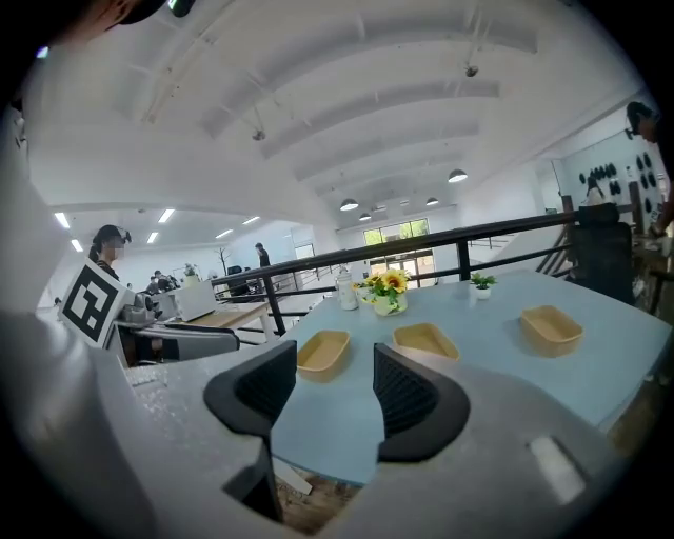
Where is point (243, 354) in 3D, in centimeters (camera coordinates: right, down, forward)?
(-4.1, 4.1, 6.2)

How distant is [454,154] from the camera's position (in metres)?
3.46

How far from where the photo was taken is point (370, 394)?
0.25m

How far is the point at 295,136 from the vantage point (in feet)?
9.69

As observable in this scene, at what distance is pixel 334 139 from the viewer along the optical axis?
324.3cm

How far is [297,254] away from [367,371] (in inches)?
231.39

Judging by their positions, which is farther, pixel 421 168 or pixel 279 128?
pixel 421 168

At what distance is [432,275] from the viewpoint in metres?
0.86

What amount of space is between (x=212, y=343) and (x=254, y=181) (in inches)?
160.26

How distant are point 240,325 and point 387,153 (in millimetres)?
4964

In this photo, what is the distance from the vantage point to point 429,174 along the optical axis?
14.795 feet

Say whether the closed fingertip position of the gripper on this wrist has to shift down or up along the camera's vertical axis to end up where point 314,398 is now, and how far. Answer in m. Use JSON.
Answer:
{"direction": "down", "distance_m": 0.217}

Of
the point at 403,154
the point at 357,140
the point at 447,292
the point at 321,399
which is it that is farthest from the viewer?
the point at 403,154

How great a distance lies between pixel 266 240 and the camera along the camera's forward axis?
5942mm

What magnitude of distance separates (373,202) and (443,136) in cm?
354.1

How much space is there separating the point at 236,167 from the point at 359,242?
516.9cm

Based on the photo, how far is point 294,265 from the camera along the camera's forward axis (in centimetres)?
114.1

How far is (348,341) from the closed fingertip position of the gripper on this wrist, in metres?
0.33

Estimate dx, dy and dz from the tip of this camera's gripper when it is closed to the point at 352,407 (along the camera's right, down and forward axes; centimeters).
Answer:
(4.2, 20.6, 12.4)

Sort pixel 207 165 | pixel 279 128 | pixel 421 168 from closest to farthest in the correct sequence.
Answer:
pixel 207 165
pixel 279 128
pixel 421 168

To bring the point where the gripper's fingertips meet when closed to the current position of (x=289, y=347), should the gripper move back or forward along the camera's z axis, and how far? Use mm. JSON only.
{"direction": "back", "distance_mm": 23}

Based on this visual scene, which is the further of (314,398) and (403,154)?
(403,154)

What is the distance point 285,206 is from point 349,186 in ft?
7.62

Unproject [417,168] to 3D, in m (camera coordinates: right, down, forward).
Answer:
(2.689, -3.056, 4.252)

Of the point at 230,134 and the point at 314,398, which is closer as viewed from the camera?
the point at 314,398

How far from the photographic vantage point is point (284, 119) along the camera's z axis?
243.7 cm

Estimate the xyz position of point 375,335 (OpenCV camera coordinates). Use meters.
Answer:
(0.133, 0.218, 0.462)
